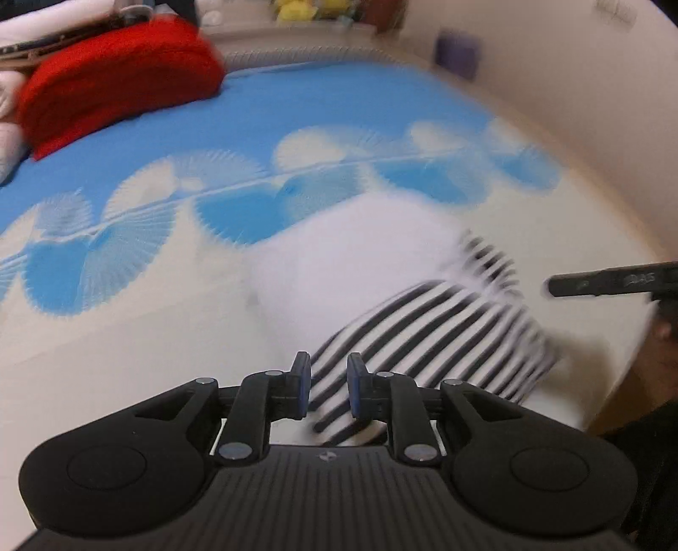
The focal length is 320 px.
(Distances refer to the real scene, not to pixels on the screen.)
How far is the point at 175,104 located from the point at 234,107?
0.571 ft

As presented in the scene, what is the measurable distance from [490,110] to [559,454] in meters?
1.15

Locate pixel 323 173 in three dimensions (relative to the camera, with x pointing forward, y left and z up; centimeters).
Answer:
(52.6, 1.4, 19.0)

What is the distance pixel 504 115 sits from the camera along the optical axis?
2.752ft

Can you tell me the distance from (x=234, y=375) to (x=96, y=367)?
6.49 inches

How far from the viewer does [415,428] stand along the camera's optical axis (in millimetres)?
70

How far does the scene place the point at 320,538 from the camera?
3.8 cm

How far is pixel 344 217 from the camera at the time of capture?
330mm

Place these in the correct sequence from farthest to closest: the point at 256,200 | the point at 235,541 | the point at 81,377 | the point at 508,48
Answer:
the point at 508,48 > the point at 256,200 > the point at 81,377 > the point at 235,541

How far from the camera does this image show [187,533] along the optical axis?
35mm

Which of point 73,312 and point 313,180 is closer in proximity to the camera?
point 73,312

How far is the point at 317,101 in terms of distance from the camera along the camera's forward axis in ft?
2.48

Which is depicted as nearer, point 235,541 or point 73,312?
point 235,541

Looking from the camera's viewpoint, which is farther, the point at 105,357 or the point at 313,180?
the point at 313,180

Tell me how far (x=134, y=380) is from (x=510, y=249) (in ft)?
1.77

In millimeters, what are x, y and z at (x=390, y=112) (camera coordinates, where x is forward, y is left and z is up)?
(746, -158, 452)

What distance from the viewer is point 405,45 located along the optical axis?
1260 millimetres

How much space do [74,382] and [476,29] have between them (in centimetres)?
183.3

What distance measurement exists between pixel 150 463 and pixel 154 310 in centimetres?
32.2

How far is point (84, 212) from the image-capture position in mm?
421

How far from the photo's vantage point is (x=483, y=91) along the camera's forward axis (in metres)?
1.21

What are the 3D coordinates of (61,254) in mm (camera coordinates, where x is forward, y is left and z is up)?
(359, 419, 45)

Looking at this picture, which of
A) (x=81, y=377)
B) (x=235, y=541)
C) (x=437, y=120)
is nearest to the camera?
(x=235, y=541)
